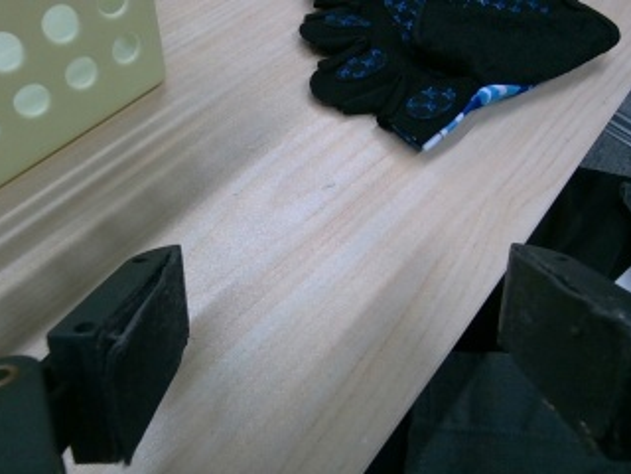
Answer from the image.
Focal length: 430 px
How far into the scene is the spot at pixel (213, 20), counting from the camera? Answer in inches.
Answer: 6.5 in.
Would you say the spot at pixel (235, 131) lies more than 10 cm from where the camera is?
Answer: Yes.
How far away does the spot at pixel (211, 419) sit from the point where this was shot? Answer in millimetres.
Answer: 102 mm.
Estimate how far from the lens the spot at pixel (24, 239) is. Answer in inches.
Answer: 4.5 in.
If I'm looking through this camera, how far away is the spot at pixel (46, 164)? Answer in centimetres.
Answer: 12.6 cm.
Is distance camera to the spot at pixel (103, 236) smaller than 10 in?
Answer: Yes.
